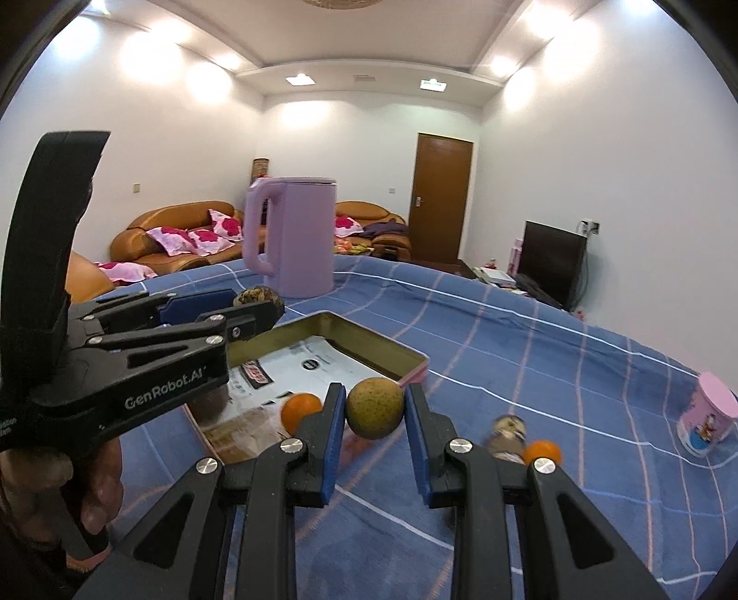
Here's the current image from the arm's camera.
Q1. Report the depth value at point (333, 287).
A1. about 55.4 cm

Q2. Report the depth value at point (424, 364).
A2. about 24.6 cm

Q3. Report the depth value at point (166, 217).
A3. about 206.0 cm

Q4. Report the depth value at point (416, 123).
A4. about 359.2 cm

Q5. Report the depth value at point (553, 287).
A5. about 149.7 cm

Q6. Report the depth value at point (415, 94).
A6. about 336.9 cm

